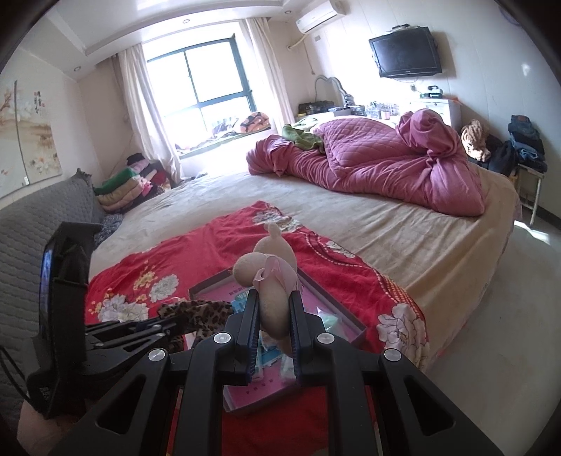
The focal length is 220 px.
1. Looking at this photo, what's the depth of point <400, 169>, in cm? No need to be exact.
Point <400, 169> sits about 61cm away.
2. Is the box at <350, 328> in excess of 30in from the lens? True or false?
False.
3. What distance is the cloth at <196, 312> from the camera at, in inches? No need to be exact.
Looks like 8in.
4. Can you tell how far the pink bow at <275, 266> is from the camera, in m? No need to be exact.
It's roughly 0.12m from the lens.
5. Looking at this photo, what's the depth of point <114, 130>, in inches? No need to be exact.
80in, roughly.
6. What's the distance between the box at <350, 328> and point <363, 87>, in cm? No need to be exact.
Roughly 284cm.
